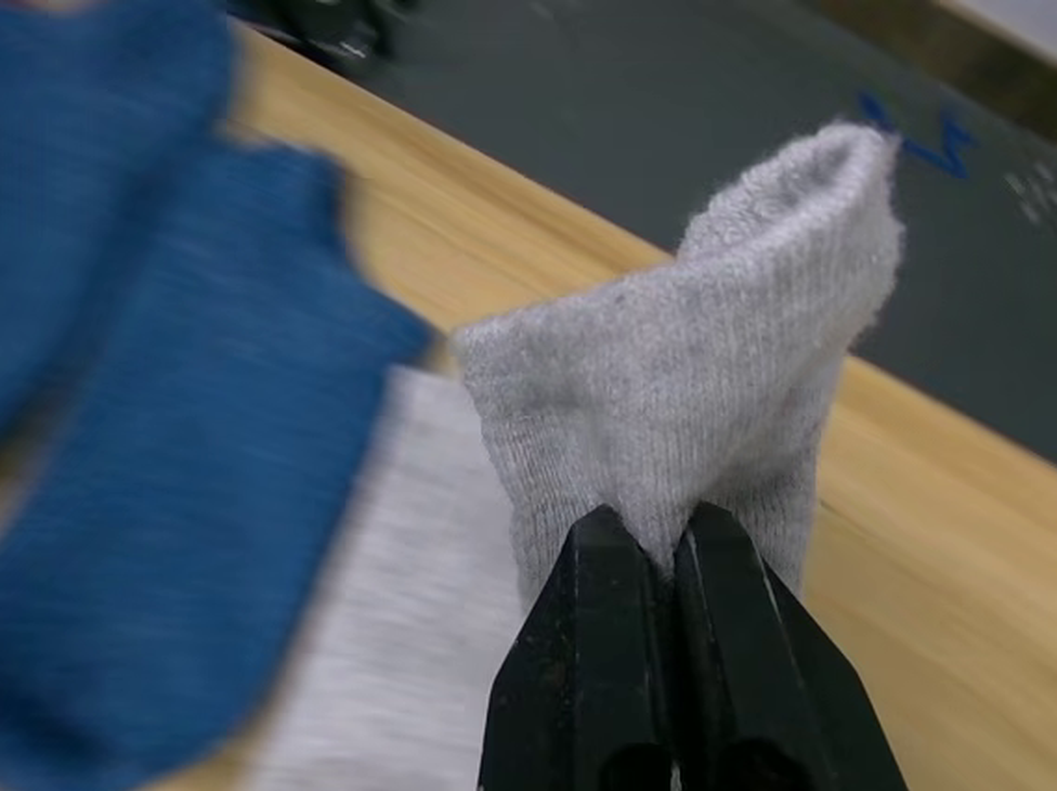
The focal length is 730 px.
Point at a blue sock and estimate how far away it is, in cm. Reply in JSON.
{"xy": [151, 570], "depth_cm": 17.0}
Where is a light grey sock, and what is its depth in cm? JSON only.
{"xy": [647, 394], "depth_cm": 8.1}
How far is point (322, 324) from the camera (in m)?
0.19
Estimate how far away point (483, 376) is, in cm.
9.5
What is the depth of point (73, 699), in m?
0.17
